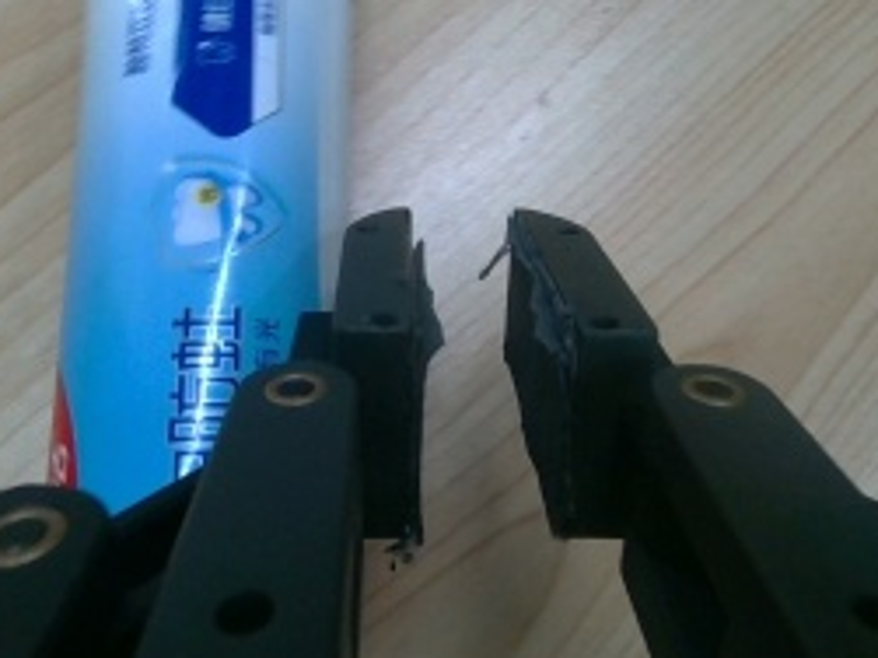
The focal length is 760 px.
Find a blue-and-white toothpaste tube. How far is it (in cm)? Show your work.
Pixel: (204, 243)
Edges: (79, 177), (341, 197)
Size in pixels = sqrt((341 - 79)**2 + (197 - 177)**2) = 263 px
Real size ~ 3.3 cm
Depth = focal length * real size / size in pixels = 760 * 3.3 / 263 = 9.5 cm
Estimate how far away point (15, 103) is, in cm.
13.5
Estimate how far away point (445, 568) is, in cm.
11.5
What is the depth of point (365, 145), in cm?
13.7
